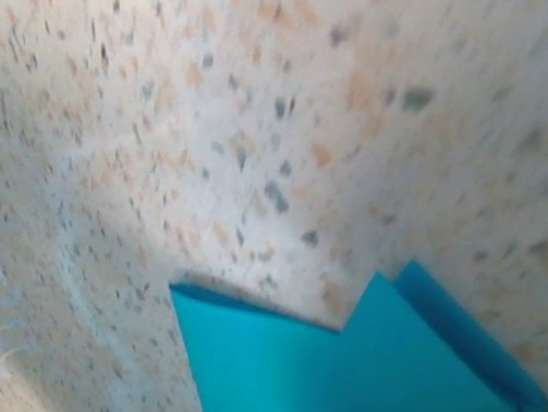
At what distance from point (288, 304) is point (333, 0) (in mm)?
44

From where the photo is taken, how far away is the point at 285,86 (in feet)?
0.243

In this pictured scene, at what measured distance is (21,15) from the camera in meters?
0.126

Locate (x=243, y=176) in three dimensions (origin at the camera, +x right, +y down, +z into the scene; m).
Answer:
(-0.004, -0.004, 0.087)

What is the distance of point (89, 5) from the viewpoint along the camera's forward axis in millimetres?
104

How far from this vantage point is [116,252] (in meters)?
0.131

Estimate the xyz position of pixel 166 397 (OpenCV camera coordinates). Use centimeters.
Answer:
(-2.5, 4.5, 13.8)

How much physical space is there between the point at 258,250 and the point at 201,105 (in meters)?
0.023

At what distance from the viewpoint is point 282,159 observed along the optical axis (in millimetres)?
79

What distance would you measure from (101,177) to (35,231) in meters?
0.056

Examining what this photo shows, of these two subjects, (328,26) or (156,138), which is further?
(156,138)

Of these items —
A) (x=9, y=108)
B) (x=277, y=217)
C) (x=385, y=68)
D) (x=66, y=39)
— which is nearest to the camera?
(x=385, y=68)

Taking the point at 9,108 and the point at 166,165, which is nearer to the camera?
the point at 166,165

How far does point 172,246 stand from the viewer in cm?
11.0

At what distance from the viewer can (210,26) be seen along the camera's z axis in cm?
8.1

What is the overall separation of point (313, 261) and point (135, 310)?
6.7 centimetres

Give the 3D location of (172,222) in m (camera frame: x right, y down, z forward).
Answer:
(-0.018, 0.003, 0.107)

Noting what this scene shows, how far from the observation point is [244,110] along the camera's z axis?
8.1cm

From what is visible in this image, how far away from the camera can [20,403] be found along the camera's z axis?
0.277m

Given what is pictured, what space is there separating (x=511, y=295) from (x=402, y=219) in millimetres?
15

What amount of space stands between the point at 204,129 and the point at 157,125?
0.013 metres

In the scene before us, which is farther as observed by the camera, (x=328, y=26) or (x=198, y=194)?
(x=198, y=194)

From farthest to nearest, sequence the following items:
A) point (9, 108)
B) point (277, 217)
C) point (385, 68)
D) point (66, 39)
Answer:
1. point (9, 108)
2. point (66, 39)
3. point (277, 217)
4. point (385, 68)
